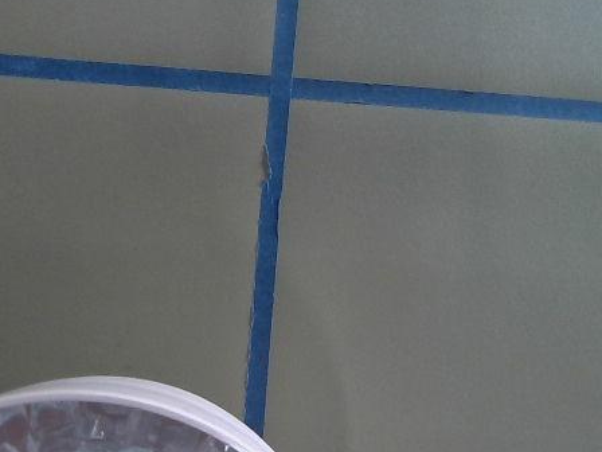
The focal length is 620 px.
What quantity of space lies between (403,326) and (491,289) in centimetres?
4.6

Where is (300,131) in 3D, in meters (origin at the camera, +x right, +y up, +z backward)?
(0.000, 0.045, -0.296)

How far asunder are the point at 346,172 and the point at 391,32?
0.070 metres

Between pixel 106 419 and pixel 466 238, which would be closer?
pixel 106 419

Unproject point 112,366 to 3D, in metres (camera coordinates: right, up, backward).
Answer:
(-0.091, -0.068, -0.301)

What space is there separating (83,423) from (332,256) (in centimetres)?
13.2

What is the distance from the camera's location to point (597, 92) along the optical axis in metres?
0.304

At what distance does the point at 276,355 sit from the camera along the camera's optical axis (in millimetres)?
305

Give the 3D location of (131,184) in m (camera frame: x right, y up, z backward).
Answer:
(-0.081, 0.020, -0.293)

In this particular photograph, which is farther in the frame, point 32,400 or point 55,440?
point 55,440

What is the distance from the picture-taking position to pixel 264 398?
1.005 ft

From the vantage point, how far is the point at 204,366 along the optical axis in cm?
30.3

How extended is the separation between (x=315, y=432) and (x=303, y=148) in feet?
0.454

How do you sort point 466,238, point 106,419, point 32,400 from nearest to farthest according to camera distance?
point 32,400 < point 106,419 < point 466,238

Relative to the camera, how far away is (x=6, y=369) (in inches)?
11.71

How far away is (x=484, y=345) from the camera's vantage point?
0.312 metres

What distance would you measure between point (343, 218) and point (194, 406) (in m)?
0.119

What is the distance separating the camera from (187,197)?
11.64 inches

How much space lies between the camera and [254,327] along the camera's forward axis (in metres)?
0.303

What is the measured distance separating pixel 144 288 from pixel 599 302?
22.2cm

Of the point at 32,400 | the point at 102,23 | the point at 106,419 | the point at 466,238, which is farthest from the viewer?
the point at 466,238

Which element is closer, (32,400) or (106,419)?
(32,400)

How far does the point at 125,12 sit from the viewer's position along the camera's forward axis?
286 mm
